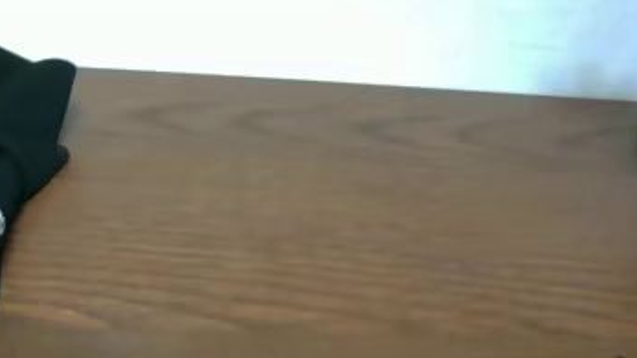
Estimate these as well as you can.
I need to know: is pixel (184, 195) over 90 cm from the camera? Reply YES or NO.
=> NO
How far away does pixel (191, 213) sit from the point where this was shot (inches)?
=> ~16.0 in
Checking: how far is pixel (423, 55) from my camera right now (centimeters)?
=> ~65.7 cm
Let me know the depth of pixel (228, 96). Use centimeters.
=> ~57.4 cm
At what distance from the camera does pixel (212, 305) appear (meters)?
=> ~0.334 m
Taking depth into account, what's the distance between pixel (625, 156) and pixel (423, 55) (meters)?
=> ~0.210 m
